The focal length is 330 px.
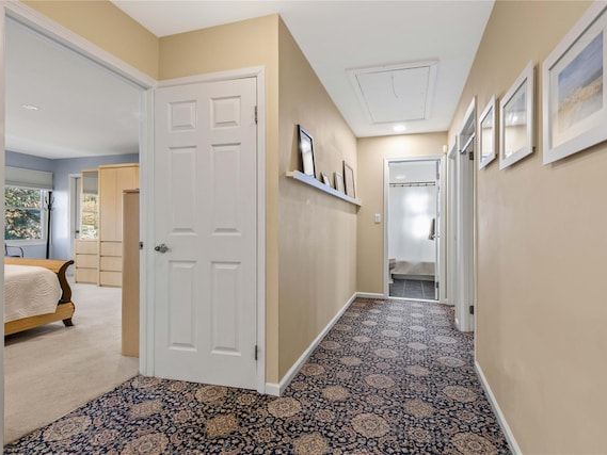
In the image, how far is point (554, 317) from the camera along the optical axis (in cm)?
114

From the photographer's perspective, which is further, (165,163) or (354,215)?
(354,215)

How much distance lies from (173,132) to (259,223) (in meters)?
0.90

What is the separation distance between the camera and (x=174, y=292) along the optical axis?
7.52ft

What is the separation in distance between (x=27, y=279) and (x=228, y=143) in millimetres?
2688

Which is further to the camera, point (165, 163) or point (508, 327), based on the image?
point (165, 163)

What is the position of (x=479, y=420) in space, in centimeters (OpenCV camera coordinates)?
(95, 105, 178)

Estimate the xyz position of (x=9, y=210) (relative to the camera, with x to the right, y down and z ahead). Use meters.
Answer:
(-5.51, -0.32, 6.30)

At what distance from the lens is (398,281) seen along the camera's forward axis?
6324mm

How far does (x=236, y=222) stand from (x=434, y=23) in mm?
1849

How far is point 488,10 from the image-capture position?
6.62 feet

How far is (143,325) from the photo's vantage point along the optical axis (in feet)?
7.76

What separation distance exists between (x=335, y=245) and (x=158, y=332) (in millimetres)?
1919

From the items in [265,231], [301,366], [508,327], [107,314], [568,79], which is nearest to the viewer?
[568,79]

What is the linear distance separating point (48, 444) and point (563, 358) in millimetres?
2244

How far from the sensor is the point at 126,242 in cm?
266

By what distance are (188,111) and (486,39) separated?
80.0 inches

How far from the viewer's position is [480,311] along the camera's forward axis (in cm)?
225

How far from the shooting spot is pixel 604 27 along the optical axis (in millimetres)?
828

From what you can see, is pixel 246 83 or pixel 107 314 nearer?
pixel 246 83

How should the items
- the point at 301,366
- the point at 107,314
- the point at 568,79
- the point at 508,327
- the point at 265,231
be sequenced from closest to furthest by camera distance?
1. the point at 568,79
2. the point at 508,327
3. the point at 265,231
4. the point at 301,366
5. the point at 107,314

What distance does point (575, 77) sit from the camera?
38.4 inches

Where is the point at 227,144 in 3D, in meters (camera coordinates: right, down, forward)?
(-0.49, -0.54, 2.18)
